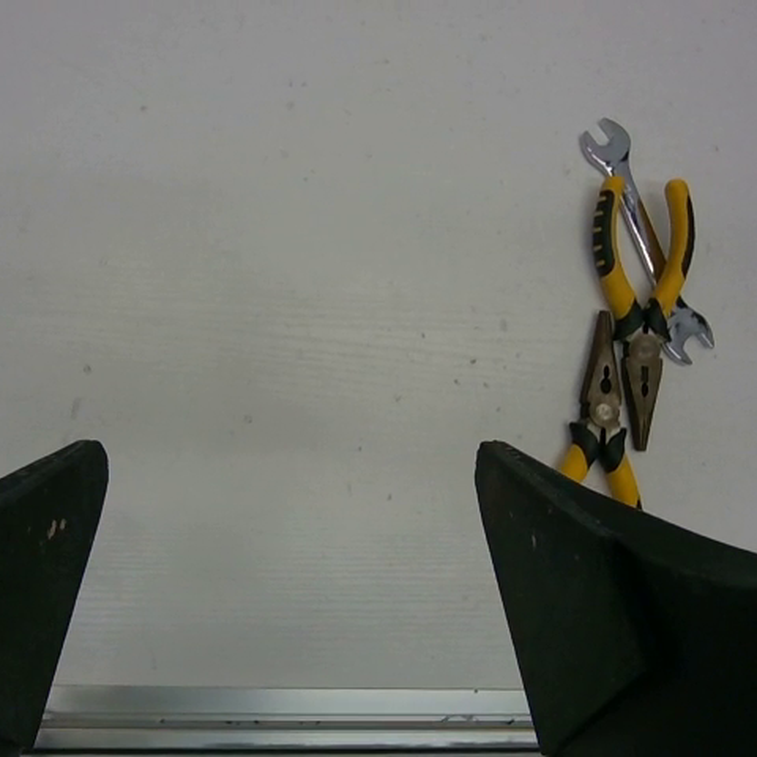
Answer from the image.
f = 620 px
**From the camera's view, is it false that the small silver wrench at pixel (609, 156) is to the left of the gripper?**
Yes.

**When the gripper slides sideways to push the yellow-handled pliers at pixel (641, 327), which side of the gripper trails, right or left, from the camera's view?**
Left.

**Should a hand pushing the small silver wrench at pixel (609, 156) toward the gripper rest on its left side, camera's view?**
No.

